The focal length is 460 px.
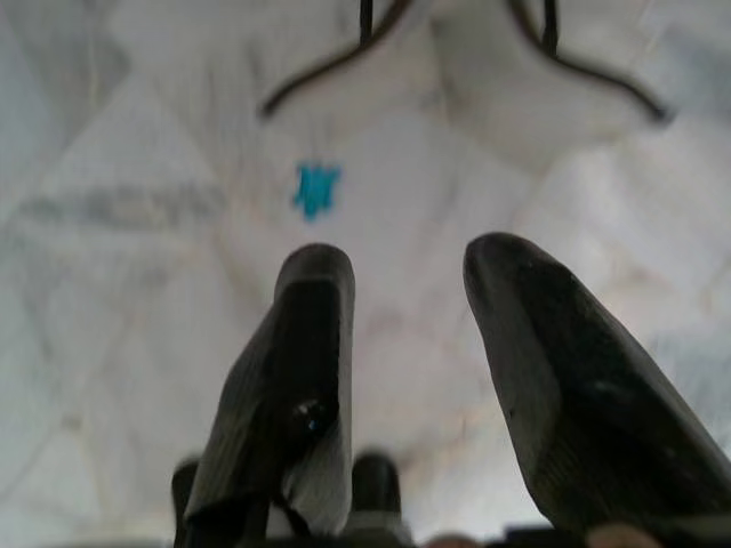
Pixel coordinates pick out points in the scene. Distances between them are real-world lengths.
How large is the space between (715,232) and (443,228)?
1.256 ft

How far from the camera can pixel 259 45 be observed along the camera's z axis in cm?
82.6

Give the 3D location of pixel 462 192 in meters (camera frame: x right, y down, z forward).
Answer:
(0.150, -0.121, 0.713)

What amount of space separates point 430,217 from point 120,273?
513mm

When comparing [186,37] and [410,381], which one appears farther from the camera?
[186,37]

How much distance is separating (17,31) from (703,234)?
1.26 metres

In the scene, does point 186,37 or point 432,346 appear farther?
point 186,37

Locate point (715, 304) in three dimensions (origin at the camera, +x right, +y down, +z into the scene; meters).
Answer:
(0.483, 0.047, 0.628)

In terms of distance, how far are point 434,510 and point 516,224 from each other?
1.384ft

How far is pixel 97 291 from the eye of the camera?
0.75 metres

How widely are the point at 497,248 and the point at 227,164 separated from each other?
0.75m

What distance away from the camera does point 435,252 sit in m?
0.69

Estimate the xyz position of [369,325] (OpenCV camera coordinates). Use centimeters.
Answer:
(0.5, 8.2, 67.9)

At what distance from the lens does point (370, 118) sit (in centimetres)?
76.5

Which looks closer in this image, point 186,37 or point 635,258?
point 635,258

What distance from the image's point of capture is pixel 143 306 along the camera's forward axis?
2.395 feet

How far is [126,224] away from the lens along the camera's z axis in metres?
0.78

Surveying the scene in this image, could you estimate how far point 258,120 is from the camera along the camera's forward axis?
30.79 inches

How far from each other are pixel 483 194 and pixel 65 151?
0.76 meters

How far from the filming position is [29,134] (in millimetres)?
856

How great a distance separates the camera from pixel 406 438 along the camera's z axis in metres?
0.64
